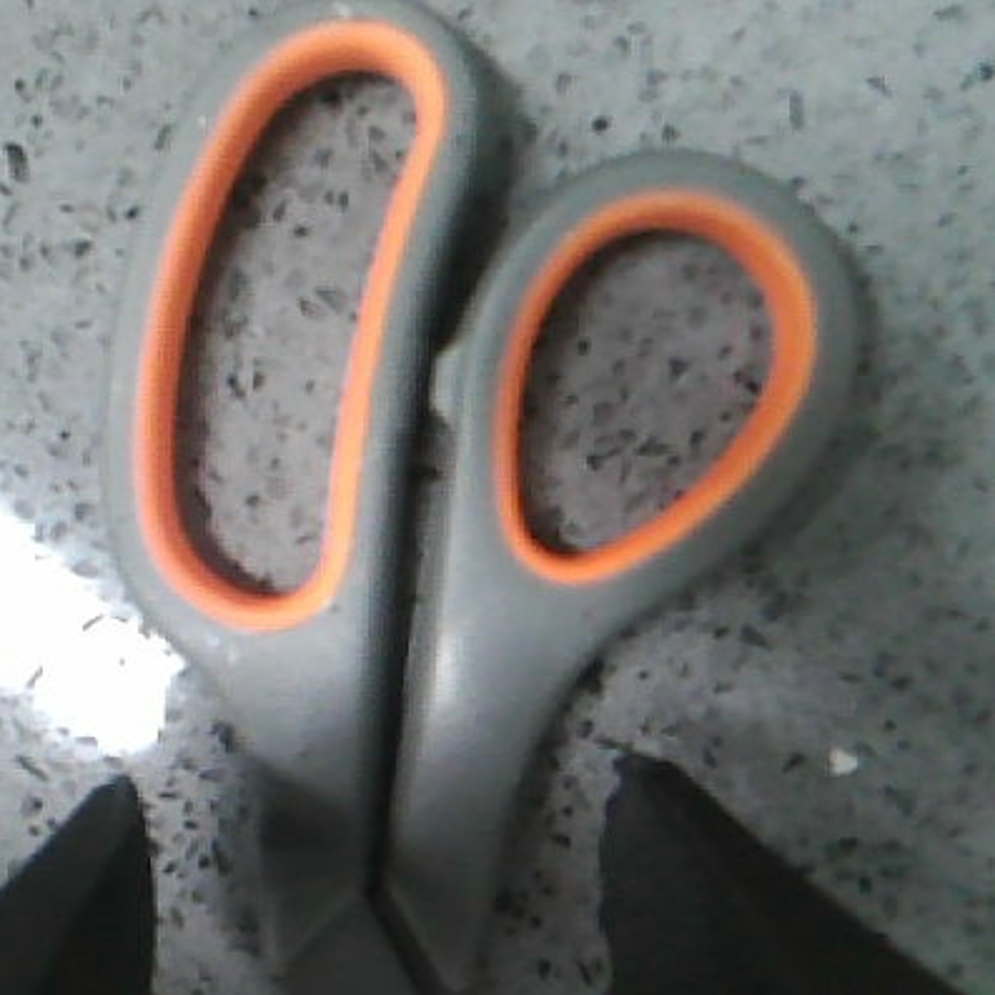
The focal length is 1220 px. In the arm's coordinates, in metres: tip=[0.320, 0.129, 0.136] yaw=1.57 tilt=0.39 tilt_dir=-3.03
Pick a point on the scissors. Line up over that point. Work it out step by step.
Scissors: at (389, 713)
Where the gripper would land: (397, 831)
Offset right in the image ≈ -0.001 m
Offset up in the image ≈ 0.012 m
Image right, in the arm's axes = (cos(yaw), sin(yaw)) = (cos(1.57), sin(1.57)) = (0.001, 1.000)
Image up, in the arm's axes = (-sin(yaw), cos(yaw)) = (-1.000, 0.001)
Move = offset right × image right + offset up × image up = -0.001 × (0.001, 1.000) + 0.012 × (-1.000, 0.001) = (-0.012, -0.001) m
New position = tip + move = (0.320, 0.129) + (-0.012, -0.001) = (0.308, 0.128) m
Distance to move = √((-0.012)² + (-0.001)²) = 0.012 m
Lined up to begin with (within 0.02 m)? 0.012 < 0.02, so yes
